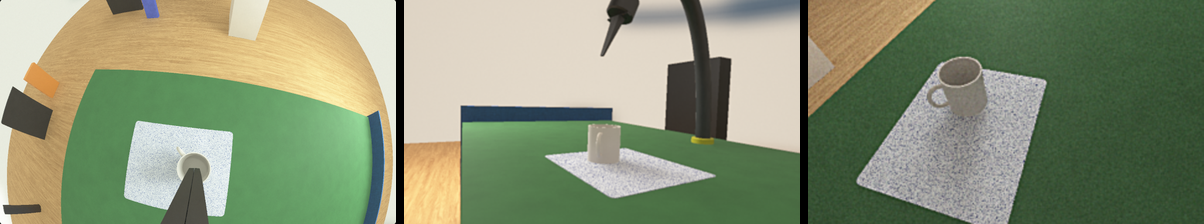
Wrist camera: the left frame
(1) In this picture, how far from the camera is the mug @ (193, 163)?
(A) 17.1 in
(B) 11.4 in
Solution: (A) 17.1 in
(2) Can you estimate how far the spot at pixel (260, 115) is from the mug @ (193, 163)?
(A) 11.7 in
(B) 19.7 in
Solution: (A) 11.7 in
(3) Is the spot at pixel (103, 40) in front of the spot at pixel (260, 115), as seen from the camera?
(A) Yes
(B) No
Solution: (B) No
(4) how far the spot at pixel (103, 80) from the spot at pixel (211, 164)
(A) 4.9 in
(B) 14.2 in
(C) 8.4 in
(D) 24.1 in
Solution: (D) 24.1 in
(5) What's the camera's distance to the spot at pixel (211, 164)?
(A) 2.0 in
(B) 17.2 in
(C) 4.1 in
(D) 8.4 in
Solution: (B) 17.2 in
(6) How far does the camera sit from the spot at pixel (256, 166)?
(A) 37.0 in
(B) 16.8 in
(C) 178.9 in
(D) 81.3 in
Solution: (B) 16.8 in
